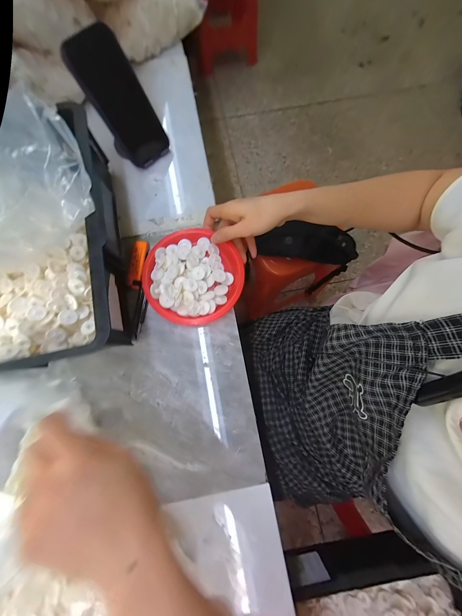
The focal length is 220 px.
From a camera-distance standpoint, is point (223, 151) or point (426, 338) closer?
point (426, 338)

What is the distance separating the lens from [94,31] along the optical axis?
0.289m

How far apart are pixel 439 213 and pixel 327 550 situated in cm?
59.5

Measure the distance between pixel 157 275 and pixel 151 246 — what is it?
0.219ft

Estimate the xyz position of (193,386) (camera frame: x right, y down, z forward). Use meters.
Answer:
(-0.055, 0.116, 0.328)

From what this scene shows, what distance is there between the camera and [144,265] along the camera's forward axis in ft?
1.153

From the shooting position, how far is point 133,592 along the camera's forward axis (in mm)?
142

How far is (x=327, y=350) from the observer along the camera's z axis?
0.904ft

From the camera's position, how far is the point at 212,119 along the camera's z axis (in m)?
1.329

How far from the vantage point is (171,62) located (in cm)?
44.8

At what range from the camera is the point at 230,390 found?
325mm

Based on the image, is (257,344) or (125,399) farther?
(257,344)

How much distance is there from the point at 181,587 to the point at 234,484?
15.2cm

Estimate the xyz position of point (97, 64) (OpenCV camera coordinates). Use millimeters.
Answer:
(-184, -336, 306)

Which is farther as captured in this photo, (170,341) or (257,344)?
(257,344)

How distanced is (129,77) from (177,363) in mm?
431

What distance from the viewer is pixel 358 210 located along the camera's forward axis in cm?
31.9

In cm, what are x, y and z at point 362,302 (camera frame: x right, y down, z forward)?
(22.9, -1.0, 38.8)

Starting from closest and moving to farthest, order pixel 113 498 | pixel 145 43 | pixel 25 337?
pixel 113 498 → pixel 25 337 → pixel 145 43

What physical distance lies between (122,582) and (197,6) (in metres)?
0.854

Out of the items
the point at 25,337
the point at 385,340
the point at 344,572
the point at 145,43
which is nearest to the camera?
the point at 385,340

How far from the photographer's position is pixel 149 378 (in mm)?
330

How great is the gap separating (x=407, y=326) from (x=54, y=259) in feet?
1.406
